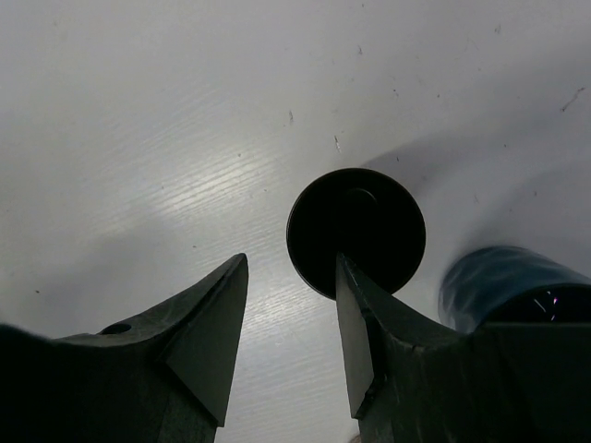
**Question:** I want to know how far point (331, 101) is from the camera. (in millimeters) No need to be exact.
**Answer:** 246

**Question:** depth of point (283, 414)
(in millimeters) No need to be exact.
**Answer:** 298

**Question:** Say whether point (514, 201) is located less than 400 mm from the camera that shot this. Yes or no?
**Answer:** Yes

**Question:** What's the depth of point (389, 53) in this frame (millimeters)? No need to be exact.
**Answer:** 236

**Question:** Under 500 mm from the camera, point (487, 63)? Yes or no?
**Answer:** Yes

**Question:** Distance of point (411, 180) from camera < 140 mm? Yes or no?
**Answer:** No

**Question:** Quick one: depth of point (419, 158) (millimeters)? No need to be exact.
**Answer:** 246

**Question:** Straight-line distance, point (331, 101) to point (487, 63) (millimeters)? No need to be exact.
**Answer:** 102

